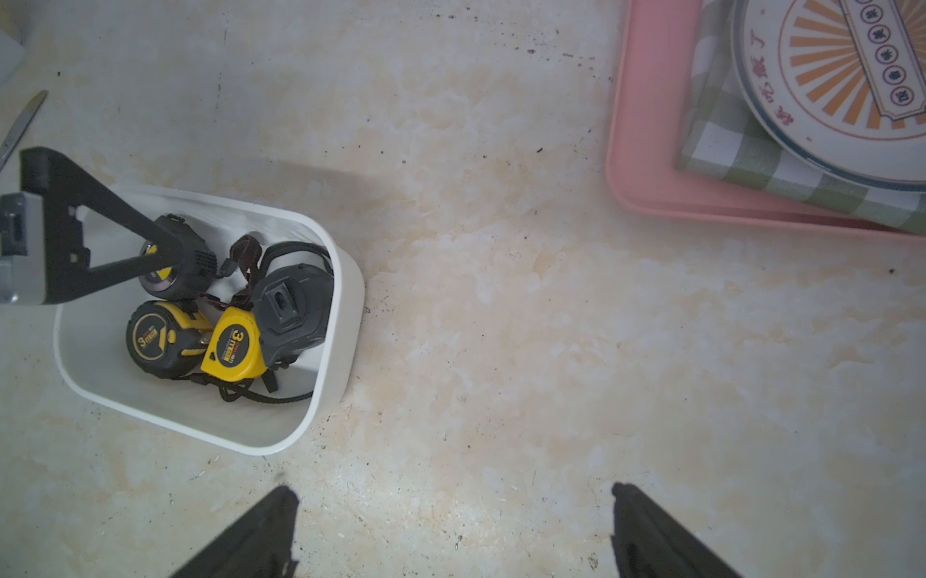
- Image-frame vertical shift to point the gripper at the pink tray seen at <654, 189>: up
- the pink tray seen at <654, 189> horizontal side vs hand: right
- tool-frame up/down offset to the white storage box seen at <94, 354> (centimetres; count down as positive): 6.3
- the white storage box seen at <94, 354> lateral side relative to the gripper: left
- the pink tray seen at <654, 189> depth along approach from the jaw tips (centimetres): 20.0
